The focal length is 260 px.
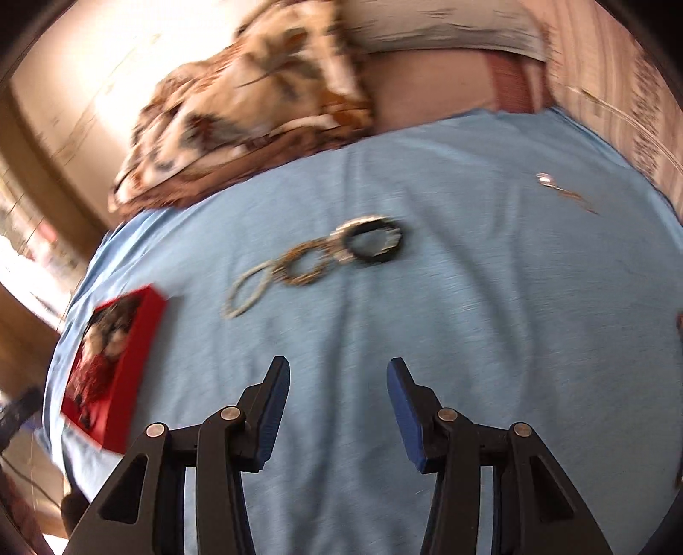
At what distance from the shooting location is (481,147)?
279mm

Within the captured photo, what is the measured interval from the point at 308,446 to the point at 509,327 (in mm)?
164

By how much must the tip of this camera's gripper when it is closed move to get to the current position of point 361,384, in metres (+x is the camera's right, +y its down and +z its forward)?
(0.016, 0.026, 0.046)

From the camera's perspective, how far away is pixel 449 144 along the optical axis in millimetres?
305

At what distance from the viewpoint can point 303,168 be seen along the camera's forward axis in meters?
0.395

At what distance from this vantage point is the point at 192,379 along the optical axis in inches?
8.92

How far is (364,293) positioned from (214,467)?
0.598 ft

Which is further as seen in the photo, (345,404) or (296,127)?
(296,127)

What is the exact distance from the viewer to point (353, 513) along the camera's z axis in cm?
12.2

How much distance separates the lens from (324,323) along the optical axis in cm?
21.5

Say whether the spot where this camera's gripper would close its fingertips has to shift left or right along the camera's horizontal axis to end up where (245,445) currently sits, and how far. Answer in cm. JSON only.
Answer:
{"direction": "left", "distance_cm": 2.7}

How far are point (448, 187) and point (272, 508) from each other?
340mm

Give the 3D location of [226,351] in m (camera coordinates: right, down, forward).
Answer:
(-0.107, 0.055, 0.234)

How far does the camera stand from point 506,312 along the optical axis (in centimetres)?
16.2

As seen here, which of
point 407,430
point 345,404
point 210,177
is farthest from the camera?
point 210,177

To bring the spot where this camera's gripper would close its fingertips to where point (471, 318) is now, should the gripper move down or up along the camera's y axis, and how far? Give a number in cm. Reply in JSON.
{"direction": "up", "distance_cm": 1.9}

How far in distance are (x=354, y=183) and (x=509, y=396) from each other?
0.953 feet

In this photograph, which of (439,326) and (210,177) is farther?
(210,177)

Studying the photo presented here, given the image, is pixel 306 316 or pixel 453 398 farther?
pixel 306 316

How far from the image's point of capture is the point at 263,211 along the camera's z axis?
35.3 centimetres

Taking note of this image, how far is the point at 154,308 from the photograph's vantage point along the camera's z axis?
292 mm

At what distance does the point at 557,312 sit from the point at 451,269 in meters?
0.096

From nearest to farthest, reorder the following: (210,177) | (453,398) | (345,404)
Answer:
(453,398), (345,404), (210,177)

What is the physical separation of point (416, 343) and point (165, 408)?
0.842ft

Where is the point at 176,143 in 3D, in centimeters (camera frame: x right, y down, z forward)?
(-31.9, -30.0, 38.4)

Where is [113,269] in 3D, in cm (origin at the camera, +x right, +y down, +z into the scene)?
(-57.1, -6.6, 48.7)

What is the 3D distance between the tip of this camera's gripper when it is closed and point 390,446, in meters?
0.069
